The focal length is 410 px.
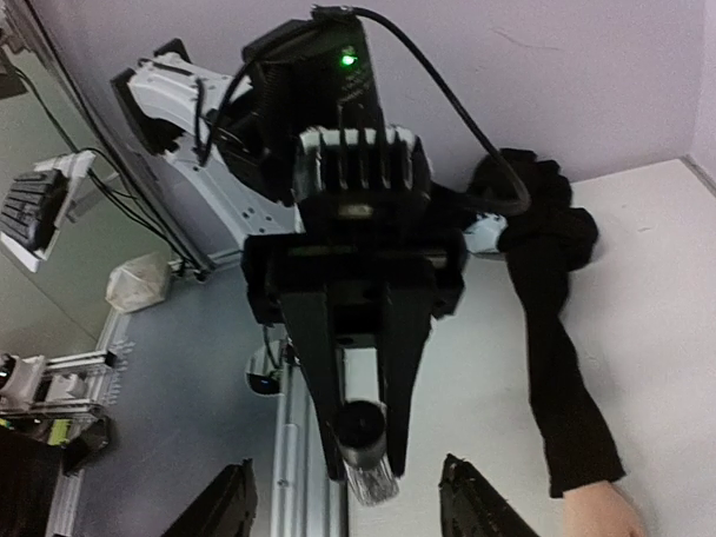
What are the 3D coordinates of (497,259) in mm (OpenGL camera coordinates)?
(218, 14, -609)

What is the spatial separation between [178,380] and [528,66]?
2.554 ft

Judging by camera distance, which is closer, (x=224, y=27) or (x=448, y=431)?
(x=448, y=431)

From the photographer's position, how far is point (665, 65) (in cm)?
50.8

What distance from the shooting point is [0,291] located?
1362mm

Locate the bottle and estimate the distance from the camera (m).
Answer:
(366, 436), 0.110 m

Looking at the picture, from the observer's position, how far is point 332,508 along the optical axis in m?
0.425

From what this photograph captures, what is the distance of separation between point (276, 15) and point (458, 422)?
0.594 metres

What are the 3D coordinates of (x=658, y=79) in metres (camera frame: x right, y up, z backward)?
(0.535, 0.336, -0.529)

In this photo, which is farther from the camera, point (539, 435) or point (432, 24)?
point (432, 24)

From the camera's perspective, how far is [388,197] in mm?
103

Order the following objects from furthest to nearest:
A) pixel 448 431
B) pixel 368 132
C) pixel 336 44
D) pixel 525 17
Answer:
pixel 525 17
pixel 448 431
pixel 336 44
pixel 368 132

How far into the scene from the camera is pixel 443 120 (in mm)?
614

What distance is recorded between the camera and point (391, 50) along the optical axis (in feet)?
1.747

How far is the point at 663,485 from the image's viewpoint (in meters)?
0.315

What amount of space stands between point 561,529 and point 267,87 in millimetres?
474

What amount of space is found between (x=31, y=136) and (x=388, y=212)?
153.6 centimetres

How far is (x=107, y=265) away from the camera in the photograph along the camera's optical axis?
4.804 ft
